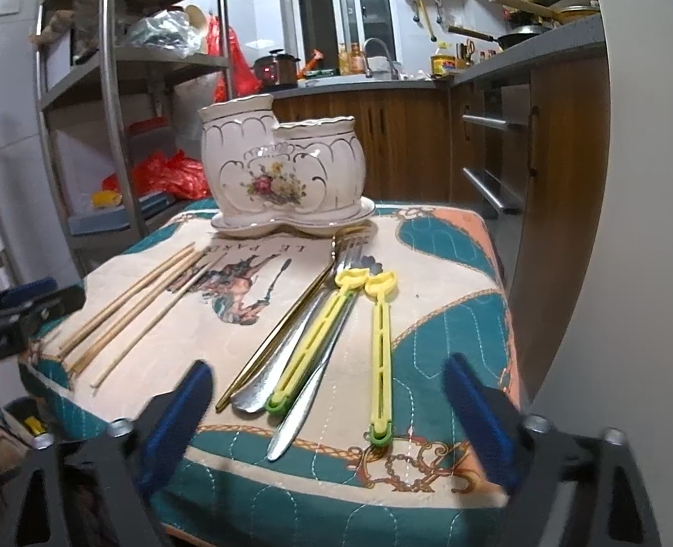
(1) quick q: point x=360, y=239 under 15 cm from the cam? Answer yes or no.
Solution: No.
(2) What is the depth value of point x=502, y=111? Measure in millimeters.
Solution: 683 mm.
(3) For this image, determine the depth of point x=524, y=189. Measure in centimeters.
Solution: 60.5 cm.
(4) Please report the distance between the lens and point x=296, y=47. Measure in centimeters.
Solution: 191.2 cm.
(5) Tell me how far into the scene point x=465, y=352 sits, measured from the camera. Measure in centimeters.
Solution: 16.1 cm.
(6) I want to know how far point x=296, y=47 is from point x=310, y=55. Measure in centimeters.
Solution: 12.4 cm.
